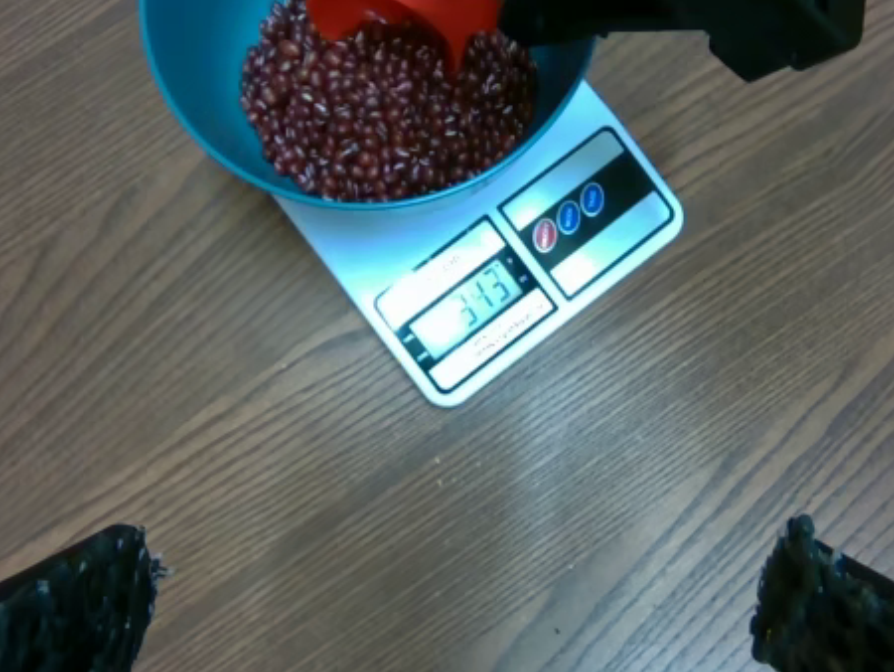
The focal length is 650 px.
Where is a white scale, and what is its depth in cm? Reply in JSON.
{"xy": [467, 271], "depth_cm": 30.1}
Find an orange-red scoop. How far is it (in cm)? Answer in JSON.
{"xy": [388, 4], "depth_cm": 25.9}
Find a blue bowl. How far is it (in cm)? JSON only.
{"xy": [201, 12], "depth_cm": 25.7}
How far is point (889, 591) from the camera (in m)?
0.073
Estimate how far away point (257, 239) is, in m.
0.324
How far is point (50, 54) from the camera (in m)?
0.337
